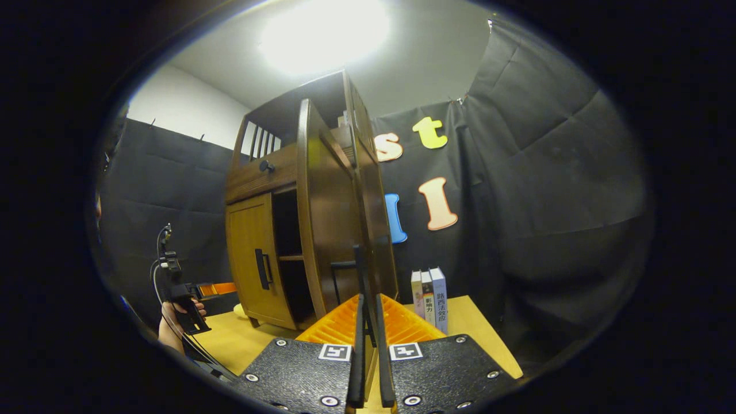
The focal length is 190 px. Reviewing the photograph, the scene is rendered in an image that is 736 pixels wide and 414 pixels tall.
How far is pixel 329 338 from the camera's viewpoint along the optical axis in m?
0.07

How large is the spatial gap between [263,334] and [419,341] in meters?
0.73

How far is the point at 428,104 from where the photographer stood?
3.327ft

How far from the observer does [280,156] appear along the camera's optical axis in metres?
0.51

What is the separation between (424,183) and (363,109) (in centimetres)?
52.9

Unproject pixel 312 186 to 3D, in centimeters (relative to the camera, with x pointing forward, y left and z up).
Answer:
(16.9, 5.4, 2.8)

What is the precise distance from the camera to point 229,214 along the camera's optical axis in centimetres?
54.8

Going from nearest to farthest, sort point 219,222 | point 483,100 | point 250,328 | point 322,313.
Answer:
point 322,313
point 250,328
point 483,100
point 219,222

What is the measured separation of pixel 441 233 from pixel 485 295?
0.46 metres

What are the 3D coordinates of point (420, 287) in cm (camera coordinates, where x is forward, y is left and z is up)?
(48.1, -15.0, -25.0)

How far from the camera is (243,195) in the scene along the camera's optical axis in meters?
0.53

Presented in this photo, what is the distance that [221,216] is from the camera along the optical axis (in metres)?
1.06

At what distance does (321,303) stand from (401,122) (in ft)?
4.04

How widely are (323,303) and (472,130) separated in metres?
1.06

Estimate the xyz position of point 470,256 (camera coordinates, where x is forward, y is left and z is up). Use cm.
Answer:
(80.1, -50.6, -25.7)

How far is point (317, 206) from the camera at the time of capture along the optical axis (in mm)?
175

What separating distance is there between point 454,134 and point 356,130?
679 mm

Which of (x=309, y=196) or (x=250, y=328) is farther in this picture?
(x=250, y=328)

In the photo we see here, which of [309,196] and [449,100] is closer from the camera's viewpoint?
[309,196]

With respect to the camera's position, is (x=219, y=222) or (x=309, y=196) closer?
(x=309, y=196)

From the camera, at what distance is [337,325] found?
89 mm

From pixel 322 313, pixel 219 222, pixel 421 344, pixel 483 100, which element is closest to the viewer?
pixel 421 344

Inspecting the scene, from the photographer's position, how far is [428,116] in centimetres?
99.9
